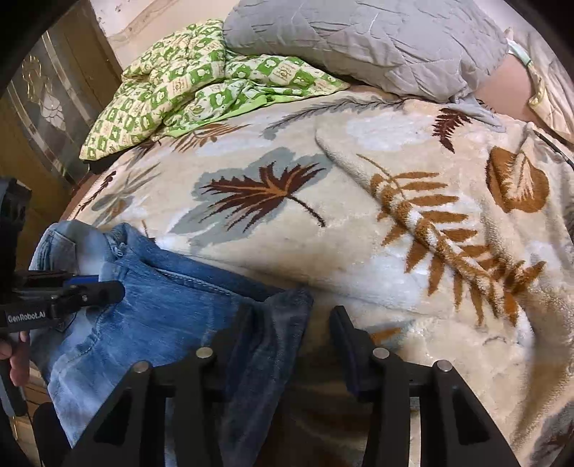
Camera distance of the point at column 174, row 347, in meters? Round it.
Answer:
about 0.11 m
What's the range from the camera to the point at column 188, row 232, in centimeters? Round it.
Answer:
about 18 cm
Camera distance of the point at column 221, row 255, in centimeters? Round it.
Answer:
about 16 cm
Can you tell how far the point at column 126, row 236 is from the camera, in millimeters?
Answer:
about 166 mm
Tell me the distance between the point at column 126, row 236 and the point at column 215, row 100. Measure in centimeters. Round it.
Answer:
about 29 cm
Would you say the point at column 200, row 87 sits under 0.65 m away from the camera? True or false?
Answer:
true
